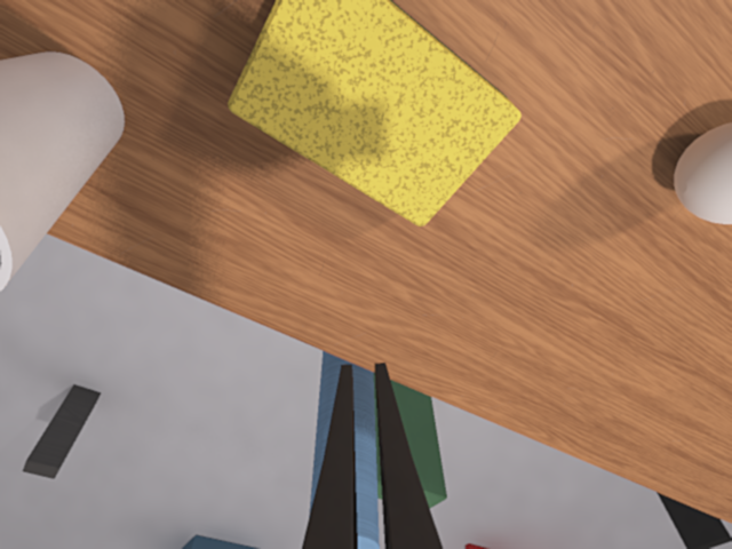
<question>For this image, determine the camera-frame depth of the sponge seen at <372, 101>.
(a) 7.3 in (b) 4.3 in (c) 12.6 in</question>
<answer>(a)</answer>
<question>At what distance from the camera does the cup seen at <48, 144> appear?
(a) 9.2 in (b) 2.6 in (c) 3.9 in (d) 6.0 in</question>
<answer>(d)</answer>
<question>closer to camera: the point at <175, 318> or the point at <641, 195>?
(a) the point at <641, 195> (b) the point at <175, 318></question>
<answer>(a)</answer>
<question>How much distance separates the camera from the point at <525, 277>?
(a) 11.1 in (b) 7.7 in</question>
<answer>(a)</answer>
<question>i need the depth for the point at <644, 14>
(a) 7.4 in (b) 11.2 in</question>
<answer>(a)</answer>
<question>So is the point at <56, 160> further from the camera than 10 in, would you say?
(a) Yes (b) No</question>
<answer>(b)</answer>
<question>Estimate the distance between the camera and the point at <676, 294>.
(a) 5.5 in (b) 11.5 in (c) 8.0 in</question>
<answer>(b)</answer>
